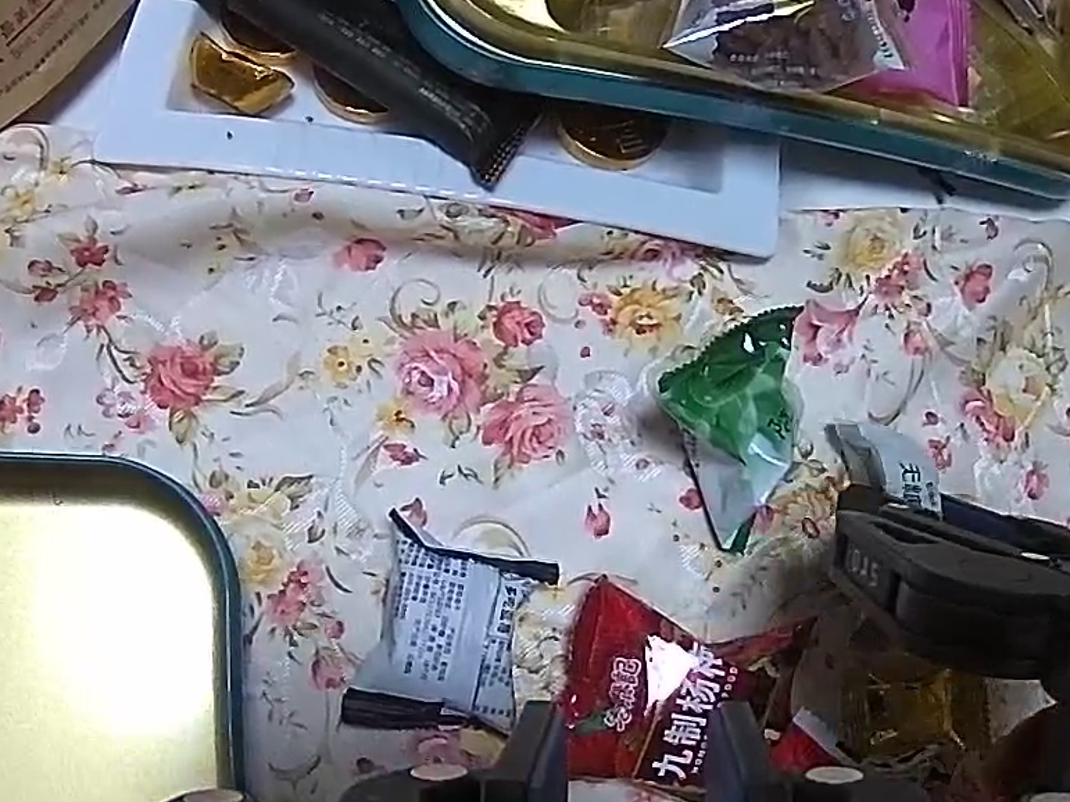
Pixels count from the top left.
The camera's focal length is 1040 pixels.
From the viewpoint of this photo, the white plate near (x=708, y=185) is 14 in away.
From the white plate near (x=708, y=185) to the red snack packet near (x=647, y=686) it is 7 in.
Measured along its longest side, the green candy wrapper near (x=732, y=404) is about 3 in.
The z-distance from the camera to the red snack packet near (x=647, y=686) is 12 in.
